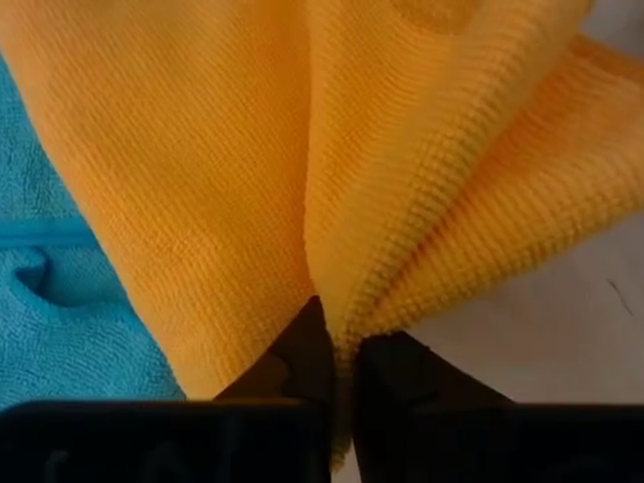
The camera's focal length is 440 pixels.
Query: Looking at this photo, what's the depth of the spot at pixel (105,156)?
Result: 12.2 cm
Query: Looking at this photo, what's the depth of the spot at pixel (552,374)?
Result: 14.6 cm
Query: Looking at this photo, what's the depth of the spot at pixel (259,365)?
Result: 6.9 cm
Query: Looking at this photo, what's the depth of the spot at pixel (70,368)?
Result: 16.7 cm
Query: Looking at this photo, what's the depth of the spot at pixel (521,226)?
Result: 9.4 cm
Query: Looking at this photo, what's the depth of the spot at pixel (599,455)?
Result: 3.7 cm
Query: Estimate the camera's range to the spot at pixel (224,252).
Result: 11.7 cm
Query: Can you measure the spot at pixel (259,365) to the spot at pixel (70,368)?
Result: 13.7 cm
